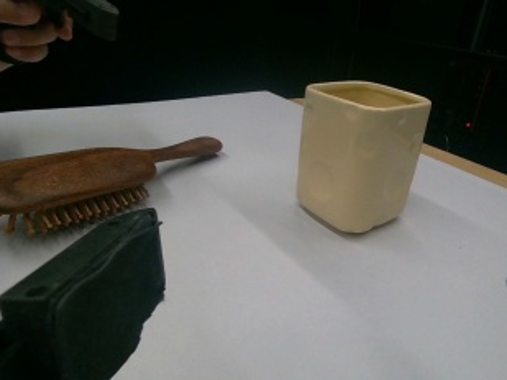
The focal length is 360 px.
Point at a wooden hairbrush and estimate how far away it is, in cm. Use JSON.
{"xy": [64, 189], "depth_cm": 25.8}
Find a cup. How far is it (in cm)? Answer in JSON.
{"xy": [365, 118], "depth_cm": 24.5}
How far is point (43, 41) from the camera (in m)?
0.324
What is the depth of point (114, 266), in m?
0.067
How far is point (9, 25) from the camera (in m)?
0.310
